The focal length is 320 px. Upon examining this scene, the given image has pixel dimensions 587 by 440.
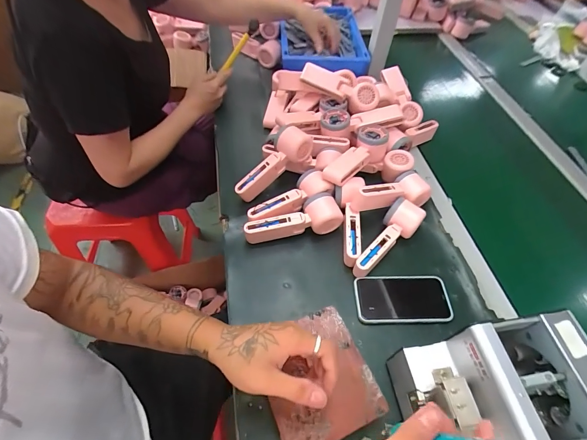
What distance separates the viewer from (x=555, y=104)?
1.011 metres

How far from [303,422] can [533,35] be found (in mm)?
1317

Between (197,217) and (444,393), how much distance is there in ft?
4.031

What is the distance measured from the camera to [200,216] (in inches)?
55.29

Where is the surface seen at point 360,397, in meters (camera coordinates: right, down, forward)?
(0.083, 0.222, 0.398)

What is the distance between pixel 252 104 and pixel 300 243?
0.435 metres

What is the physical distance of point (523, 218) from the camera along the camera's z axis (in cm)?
116.0

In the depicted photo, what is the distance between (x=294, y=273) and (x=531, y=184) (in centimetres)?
101.1

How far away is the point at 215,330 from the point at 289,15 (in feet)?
2.307

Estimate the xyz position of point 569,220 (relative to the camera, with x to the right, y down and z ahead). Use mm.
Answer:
(917, 0, 1055)

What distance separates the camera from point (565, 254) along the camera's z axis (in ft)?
3.649

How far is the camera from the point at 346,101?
2.128ft

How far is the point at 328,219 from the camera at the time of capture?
54.2cm

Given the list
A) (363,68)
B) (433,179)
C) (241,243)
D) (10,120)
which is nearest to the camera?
(241,243)

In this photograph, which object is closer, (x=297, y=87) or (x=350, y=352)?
(x=350, y=352)

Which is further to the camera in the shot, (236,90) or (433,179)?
(236,90)

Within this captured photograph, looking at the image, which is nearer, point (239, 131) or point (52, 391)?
point (52, 391)

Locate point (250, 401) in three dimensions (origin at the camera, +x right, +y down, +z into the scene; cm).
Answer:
(-5.7, 23.8, 41.9)

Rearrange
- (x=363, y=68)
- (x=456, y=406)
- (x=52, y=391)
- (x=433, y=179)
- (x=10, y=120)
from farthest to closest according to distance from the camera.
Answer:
(x=10, y=120)
(x=363, y=68)
(x=433, y=179)
(x=456, y=406)
(x=52, y=391)

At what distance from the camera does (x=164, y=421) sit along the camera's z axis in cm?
52.6

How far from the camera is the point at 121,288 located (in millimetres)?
405

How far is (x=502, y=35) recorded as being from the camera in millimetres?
1017

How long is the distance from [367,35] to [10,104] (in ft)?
4.779
